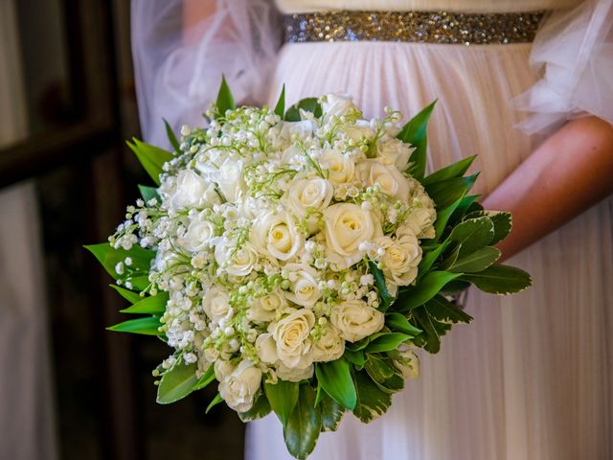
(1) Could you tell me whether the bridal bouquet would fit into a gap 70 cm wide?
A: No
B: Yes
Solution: B
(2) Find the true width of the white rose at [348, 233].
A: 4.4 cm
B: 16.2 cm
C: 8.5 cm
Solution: A
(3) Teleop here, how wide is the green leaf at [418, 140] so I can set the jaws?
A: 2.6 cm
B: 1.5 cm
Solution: A
